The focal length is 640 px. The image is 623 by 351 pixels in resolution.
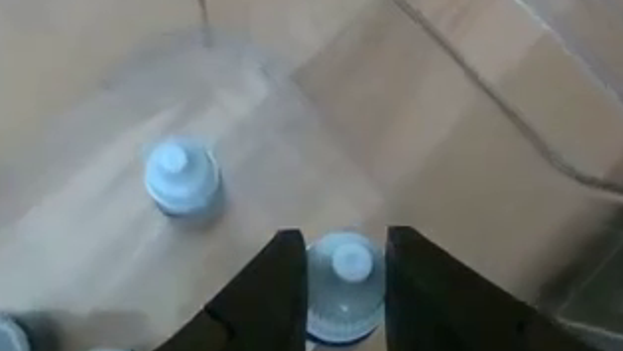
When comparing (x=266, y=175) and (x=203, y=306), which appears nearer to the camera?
(x=203, y=306)

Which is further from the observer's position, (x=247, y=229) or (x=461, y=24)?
(x=461, y=24)

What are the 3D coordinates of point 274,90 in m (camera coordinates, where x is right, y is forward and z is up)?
(-0.012, 0.196, 0.026)

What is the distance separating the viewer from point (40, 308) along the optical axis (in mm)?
177

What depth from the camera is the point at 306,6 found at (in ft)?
0.664

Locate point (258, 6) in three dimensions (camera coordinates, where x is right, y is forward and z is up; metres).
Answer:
(-0.017, 0.200, 0.053)

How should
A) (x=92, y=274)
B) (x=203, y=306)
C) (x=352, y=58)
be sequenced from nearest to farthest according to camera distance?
(x=203, y=306) < (x=92, y=274) < (x=352, y=58)

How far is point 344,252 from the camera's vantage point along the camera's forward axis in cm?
10.8

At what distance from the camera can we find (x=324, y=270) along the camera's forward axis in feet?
0.350

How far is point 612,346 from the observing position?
0.158 metres

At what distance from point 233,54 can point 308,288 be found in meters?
0.109

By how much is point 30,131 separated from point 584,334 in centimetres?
16.2

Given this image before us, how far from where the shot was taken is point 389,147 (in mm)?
199

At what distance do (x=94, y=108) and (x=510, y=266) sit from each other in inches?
5.26

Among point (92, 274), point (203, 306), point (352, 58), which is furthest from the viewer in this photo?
point (352, 58)

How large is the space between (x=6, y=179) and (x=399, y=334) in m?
0.136

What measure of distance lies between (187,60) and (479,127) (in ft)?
0.305

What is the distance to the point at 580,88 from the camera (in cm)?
21.1

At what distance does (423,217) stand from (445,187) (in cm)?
1.2

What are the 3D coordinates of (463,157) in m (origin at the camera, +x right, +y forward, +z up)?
(0.046, 0.202, 0.006)

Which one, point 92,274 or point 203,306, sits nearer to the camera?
point 203,306

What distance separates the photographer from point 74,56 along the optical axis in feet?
0.622

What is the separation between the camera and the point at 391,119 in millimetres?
200
